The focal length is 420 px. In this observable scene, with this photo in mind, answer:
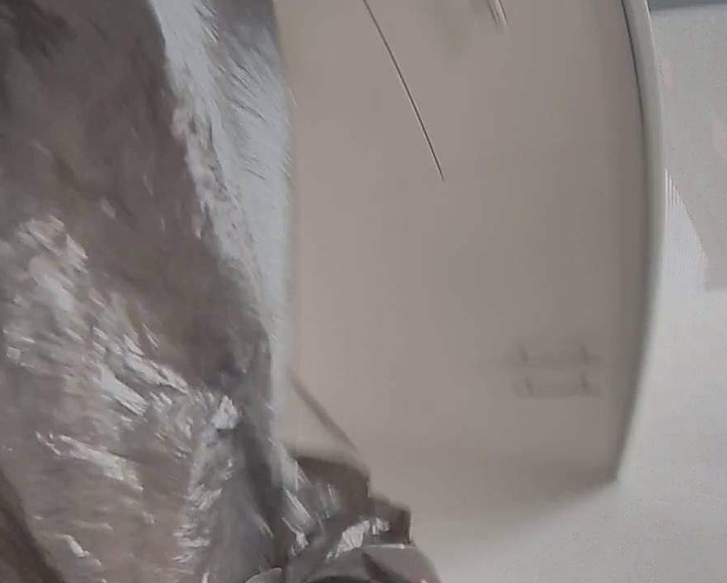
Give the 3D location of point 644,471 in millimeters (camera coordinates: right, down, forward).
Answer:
(659, 375, 843)

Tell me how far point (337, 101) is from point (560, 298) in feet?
1.257

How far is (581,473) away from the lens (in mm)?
899

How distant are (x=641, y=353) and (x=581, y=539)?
478 mm

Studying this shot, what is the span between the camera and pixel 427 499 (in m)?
1.000

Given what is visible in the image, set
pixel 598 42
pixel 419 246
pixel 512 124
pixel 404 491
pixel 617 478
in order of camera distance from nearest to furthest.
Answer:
pixel 598 42 → pixel 512 124 → pixel 419 246 → pixel 617 478 → pixel 404 491

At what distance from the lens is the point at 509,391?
0.759 meters

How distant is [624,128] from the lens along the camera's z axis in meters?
0.394

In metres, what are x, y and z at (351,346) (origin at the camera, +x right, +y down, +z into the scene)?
(-0.022, 0.101, 0.787)

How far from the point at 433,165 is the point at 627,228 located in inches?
9.30

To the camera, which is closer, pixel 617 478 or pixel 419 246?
pixel 419 246

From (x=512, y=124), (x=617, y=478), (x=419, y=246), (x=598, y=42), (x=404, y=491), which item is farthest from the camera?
(x=404, y=491)

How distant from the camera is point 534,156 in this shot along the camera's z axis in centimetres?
44.8

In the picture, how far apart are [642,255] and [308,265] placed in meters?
0.459

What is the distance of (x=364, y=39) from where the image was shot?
402 mm

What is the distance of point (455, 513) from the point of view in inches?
37.22

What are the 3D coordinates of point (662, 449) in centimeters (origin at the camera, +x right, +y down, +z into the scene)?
(71.1, 33.2, 85.9)

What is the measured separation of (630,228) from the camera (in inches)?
18.54

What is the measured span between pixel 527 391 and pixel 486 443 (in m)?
0.242

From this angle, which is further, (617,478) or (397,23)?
(617,478)

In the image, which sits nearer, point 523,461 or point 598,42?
point 598,42

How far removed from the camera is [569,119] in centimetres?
40.8

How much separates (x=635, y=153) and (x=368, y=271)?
377 mm
